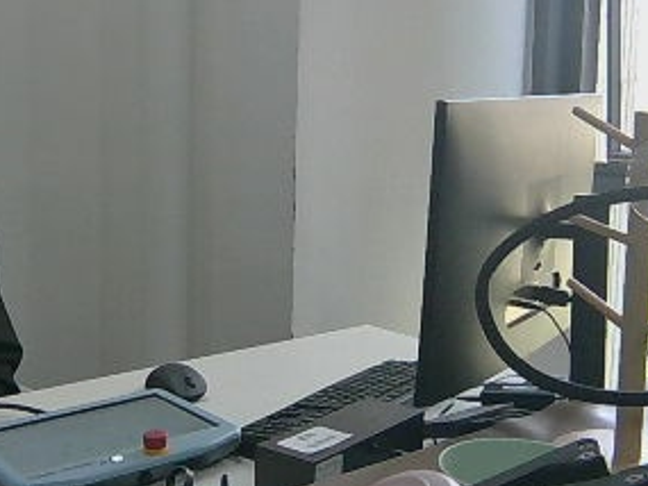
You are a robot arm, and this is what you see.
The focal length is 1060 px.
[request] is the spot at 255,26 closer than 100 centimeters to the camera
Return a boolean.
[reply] false
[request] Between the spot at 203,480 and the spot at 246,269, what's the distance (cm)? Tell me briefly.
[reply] From the spot at 203,480 to the spot at 246,269 it is 143.9 centimeters.
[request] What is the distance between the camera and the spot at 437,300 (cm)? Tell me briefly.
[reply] From where the picture was taken, the spot at 437,300 is about 109.3 centimeters away.
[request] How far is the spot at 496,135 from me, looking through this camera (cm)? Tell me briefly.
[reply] The depth of the spot at 496,135 is 116.1 centimeters.
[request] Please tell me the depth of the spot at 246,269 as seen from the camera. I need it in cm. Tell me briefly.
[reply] The spot at 246,269 is at a depth of 265.3 centimeters.
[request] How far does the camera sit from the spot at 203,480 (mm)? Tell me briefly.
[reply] The estimated depth of the spot at 203,480 from the camera is 1230 millimeters.
